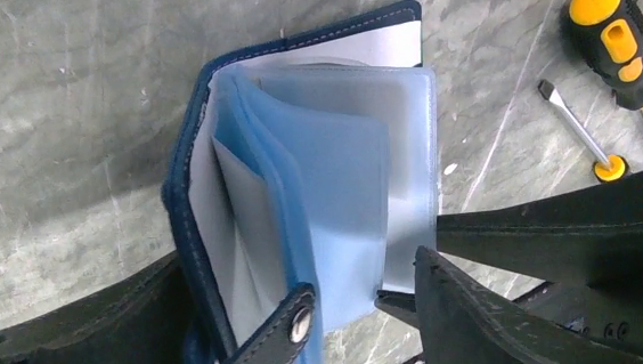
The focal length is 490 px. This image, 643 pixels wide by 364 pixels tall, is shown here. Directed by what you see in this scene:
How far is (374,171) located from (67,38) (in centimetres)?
9.4

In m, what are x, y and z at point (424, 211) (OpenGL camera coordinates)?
(0.034, -0.010, -0.159)

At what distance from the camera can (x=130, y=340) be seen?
94mm

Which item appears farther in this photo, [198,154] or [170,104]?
[170,104]

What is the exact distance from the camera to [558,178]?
303 millimetres

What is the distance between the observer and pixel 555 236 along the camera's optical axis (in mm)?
150

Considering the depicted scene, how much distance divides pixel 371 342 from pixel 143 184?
17.0cm

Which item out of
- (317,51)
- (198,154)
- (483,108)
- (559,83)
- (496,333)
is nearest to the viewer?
(496,333)

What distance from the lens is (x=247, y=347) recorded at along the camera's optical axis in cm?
10.7

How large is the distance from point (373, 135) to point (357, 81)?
0.02m

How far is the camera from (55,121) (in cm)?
14.6

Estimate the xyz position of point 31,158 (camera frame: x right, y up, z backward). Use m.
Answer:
(-0.086, 0.007, -0.147)

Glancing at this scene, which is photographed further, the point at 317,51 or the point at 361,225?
the point at 317,51

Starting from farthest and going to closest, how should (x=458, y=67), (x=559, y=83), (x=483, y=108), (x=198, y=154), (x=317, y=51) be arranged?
(x=559, y=83), (x=483, y=108), (x=458, y=67), (x=317, y=51), (x=198, y=154)

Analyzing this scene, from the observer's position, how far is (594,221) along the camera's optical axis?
142 mm

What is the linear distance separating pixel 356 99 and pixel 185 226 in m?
0.06

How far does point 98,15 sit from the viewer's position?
0.459ft

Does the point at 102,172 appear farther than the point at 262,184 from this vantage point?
Yes

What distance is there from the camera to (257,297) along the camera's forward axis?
0.14m

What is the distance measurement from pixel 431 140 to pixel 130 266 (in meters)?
0.12

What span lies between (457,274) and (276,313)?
4.4cm

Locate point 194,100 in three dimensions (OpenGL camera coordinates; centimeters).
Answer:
(-3.6, 2.3, -14.1)

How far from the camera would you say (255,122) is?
0.451 feet
